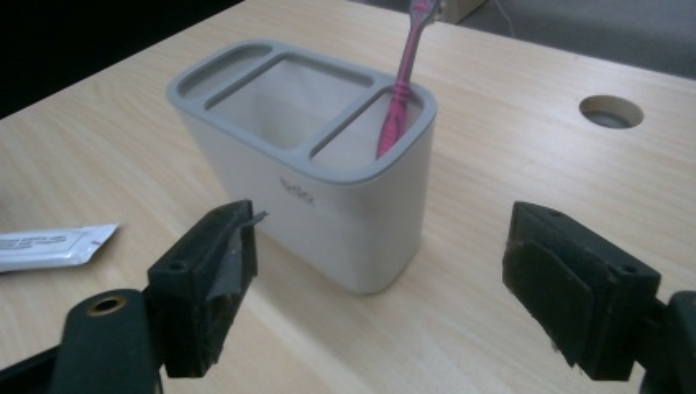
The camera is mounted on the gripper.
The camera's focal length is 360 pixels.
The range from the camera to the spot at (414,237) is 22.6 centimeters.
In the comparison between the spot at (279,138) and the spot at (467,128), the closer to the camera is the spot at (279,138).
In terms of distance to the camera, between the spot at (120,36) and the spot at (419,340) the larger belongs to the spot at (120,36).
